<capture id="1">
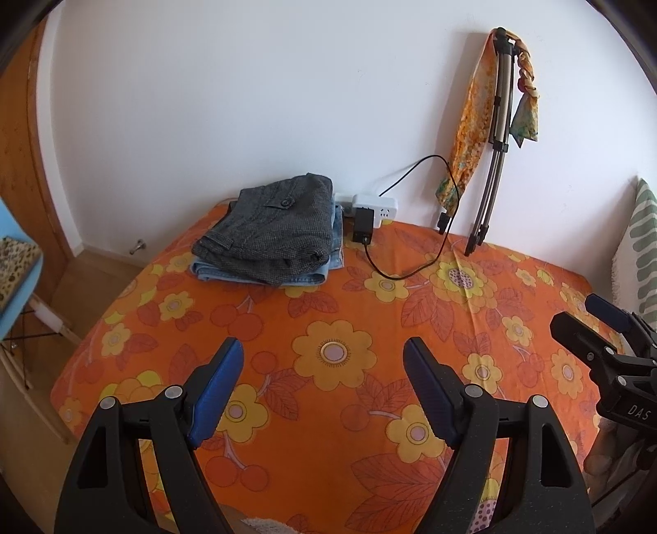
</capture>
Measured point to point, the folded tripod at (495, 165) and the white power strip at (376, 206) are 26.4 centimetres apart.
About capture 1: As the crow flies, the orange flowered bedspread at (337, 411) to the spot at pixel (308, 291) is 19.2 centimetres.
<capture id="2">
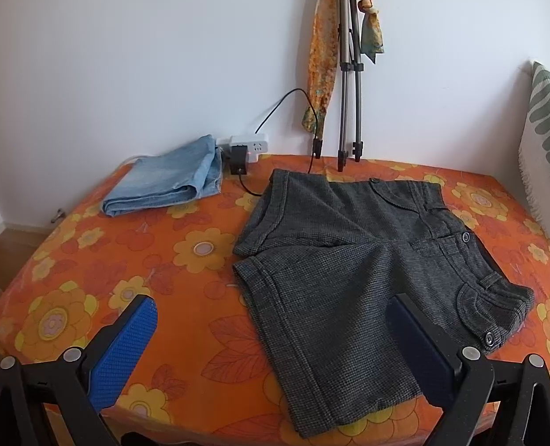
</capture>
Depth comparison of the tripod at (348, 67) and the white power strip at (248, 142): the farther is the white power strip.
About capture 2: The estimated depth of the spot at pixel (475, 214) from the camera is 48.6 centimetres.
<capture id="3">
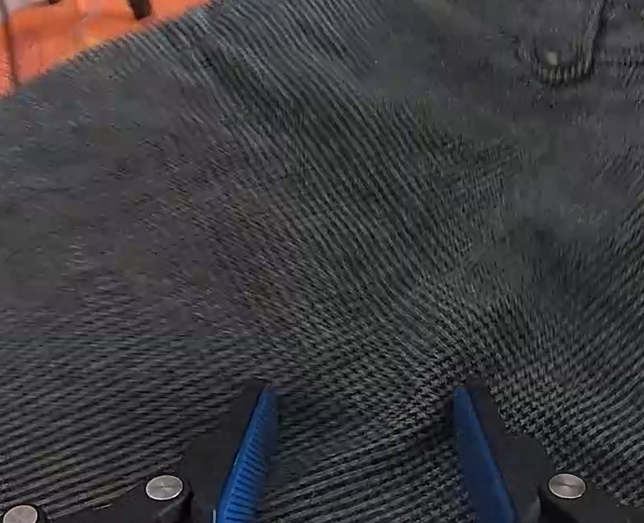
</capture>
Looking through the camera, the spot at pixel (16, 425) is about 11.3 centimetres away.
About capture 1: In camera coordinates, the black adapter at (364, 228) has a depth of 47.4 centimetres.
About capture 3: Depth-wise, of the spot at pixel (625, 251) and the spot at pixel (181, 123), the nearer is the spot at pixel (625, 251).
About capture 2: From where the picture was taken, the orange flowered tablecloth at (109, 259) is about 39.9 centimetres away.
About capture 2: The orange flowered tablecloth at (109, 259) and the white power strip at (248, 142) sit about 40.6 centimetres from each other.
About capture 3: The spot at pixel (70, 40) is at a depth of 24.3 centimetres.
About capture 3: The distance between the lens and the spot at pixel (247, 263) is 14.1 centimetres.
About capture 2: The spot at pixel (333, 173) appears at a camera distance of 62.8 centimetres.
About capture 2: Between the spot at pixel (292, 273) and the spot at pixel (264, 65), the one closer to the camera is the spot at pixel (292, 273).
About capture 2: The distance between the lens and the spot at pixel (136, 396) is 21.9 centimetres.
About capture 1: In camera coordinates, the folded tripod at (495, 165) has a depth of 37.4 centimetres.
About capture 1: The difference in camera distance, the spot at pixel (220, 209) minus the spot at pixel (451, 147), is 16.5 centimetres.
